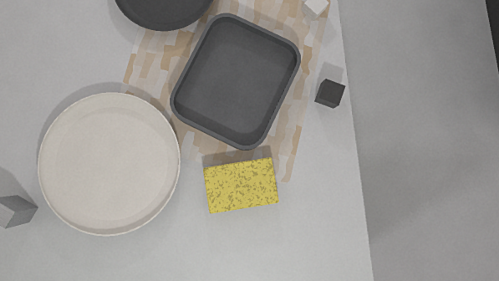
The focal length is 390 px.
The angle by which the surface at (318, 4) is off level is 1°.
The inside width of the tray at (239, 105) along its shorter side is 16 cm.
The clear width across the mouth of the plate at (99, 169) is 23 cm.
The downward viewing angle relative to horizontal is 85°.
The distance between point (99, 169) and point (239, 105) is 26 cm.
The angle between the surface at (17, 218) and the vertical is 1°.
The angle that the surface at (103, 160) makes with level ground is 0°.
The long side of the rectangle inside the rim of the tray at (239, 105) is 19 cm.
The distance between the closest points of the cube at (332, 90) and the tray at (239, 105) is 5 cm.
